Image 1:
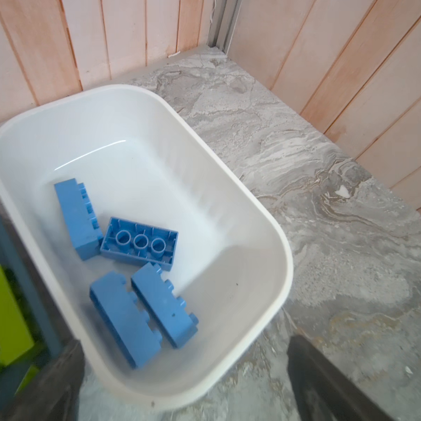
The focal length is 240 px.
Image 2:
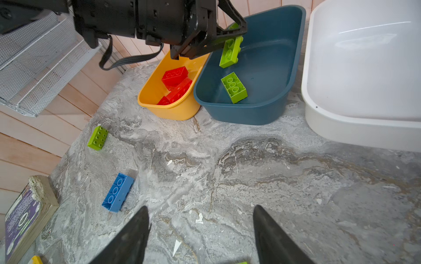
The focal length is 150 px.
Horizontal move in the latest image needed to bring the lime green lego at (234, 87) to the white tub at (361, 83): right.
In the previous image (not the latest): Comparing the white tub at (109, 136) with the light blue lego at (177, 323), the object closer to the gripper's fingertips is the light blue lego.
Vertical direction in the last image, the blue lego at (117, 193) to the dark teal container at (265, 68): up.
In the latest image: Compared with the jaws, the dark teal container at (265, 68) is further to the right in the image.
